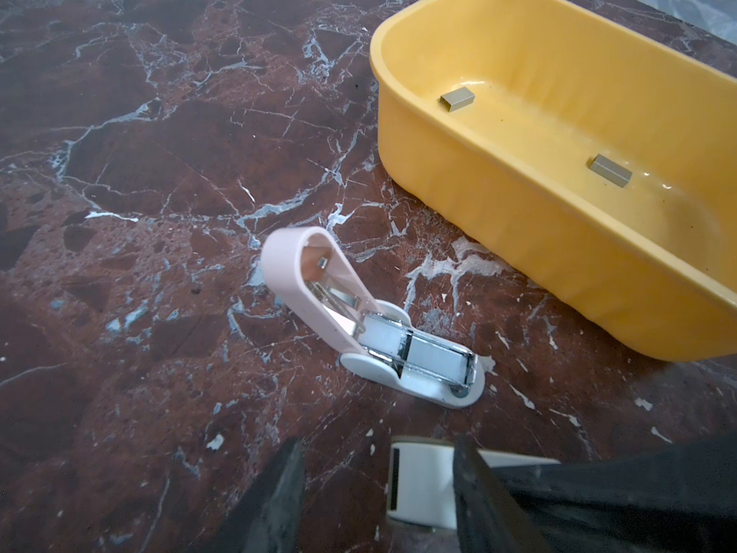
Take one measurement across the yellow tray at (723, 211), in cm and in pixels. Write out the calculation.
Physical span ≈ 16.3 cm
Edges: (548, 289), (661, 45)
Apparent span = sqrt((661 - 548)^2 + (289 - 45)^2) = 269 px
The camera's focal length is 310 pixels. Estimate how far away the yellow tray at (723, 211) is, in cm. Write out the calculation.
Distance from the camera = focal length * physical span / apparent span = 310 * 16.3 / 269 = 18.8 cm
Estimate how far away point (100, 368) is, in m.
0.138
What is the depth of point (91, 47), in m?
0.239
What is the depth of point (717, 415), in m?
0.159
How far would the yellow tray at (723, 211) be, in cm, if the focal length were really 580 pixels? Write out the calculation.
Distance from the camera = focal length * physical span / apparent span = 580 * 16.3 / 269 = 35.1 cm
